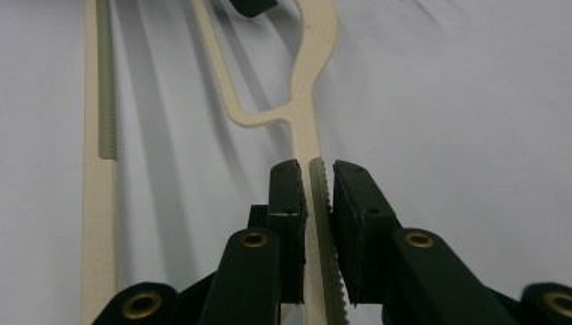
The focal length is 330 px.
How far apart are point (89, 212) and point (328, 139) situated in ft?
0.354

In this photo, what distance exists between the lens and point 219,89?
175 mm

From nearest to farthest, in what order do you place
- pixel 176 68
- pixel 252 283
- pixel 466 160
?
pixel 252 283, pixel 466 160, pixel 176 68

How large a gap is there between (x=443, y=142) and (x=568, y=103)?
0.084 m

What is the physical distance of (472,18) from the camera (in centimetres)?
21.7

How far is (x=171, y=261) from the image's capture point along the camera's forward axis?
133 mm

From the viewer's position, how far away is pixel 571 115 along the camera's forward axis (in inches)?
7.03

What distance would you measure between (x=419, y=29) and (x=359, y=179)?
0.540 feet

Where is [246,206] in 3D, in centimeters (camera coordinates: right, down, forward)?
(-1.7, 2.0, 14.5)

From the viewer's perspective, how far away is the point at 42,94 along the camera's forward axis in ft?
0.567

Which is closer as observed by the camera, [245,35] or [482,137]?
[482,137]

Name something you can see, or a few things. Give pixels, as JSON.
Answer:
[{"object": "hanger", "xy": [316, 33]}]

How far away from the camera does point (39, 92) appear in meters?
0.173

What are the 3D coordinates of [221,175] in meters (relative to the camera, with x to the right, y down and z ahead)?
(-0.030, 0.006, 0.152)

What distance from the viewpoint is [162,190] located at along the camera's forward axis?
0.148m

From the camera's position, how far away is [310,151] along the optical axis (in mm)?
116

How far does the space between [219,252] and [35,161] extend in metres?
0.099

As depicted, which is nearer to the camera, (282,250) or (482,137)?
(282,250)
